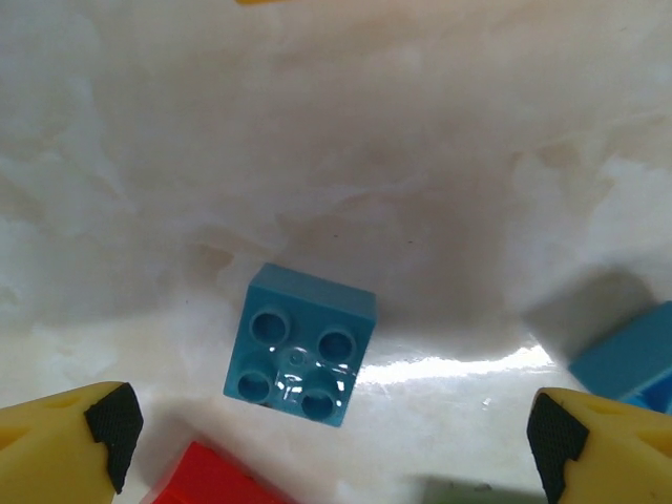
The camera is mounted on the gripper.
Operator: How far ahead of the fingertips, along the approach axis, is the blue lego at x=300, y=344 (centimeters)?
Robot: Roughly 1.3cm ahead of the tips.
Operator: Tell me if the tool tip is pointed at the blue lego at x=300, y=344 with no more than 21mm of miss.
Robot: Yes
